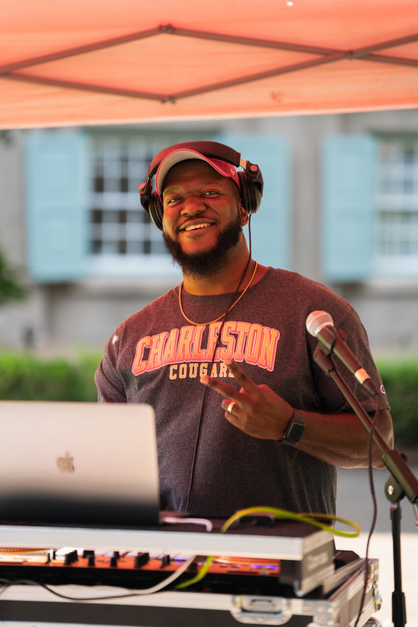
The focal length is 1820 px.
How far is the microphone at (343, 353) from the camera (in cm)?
352.7
